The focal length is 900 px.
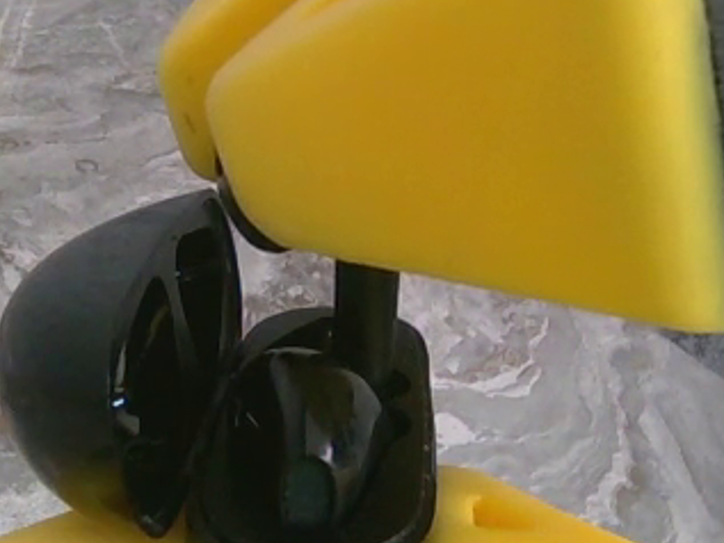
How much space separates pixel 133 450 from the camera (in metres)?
0.070

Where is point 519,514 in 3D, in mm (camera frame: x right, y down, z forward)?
(13, 21, 81)

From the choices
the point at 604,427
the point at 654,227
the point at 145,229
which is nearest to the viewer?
the point at 654,227

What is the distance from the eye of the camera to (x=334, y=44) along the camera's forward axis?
0.191ft

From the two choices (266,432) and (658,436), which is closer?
(266,432)

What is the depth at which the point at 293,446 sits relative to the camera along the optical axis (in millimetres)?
69

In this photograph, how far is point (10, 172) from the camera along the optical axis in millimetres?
445

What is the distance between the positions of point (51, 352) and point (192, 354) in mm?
14

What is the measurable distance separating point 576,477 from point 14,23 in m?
0.433

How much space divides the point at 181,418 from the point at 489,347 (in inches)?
18.50

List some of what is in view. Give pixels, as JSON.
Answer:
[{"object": "stem", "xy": [364, 300]}]

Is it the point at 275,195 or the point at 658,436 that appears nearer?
the point at 275,195

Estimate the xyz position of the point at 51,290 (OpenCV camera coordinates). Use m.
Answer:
(-0.026, 0.002, 0.073)

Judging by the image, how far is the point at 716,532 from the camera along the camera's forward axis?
1.674ft

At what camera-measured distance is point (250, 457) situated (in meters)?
0.074

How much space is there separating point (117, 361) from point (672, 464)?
1.701ft

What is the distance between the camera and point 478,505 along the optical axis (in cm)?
8.4

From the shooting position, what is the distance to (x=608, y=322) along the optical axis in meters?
0.627
